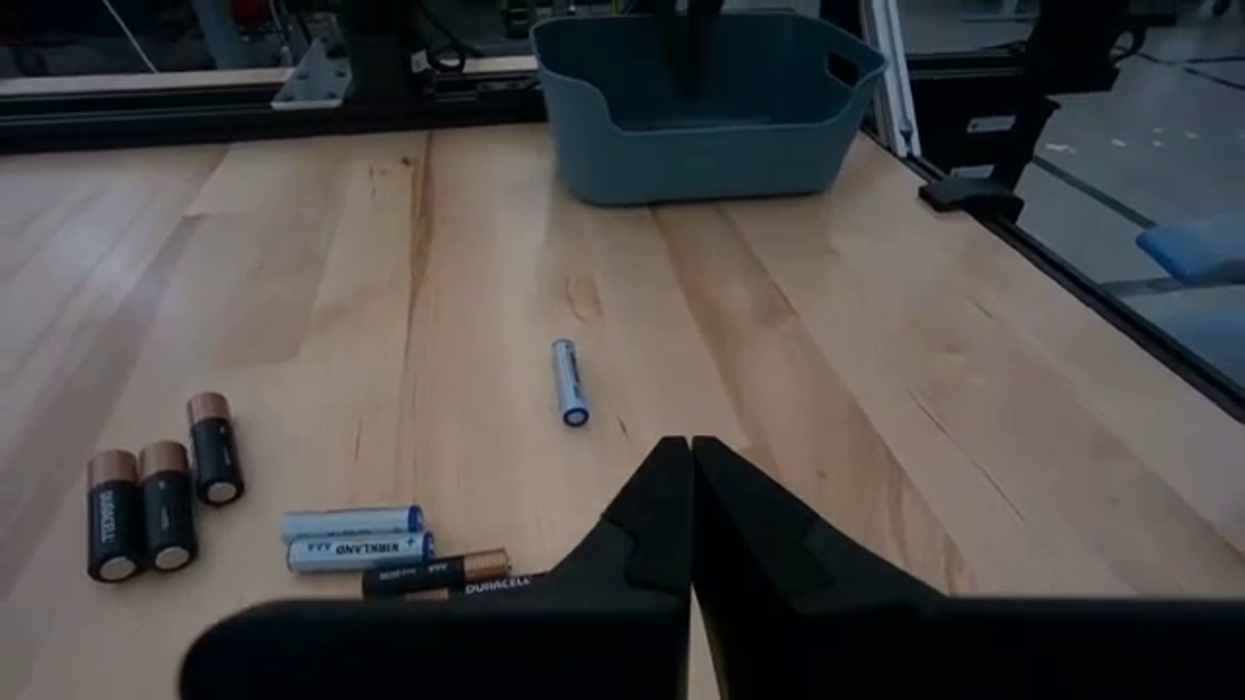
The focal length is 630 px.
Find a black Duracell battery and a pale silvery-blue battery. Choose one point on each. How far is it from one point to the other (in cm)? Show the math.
Black Duracell battery: pixel (113, 498), depth: about 20.0 cm
Pale silvery-blue battery: pixel (356, 522), depth: about 20.1 cm
Offset across the image: about 7.9 cm
Depth offset = 20.1 - 20.0 = 0.1 cm
Total distance = sqrt(offset across the image^2 + depth offset^2) = sqrt(7.9^2 + 0.1^2) = 7.9 cm
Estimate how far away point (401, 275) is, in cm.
32.7
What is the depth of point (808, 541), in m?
0.067
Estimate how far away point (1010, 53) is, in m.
0.583
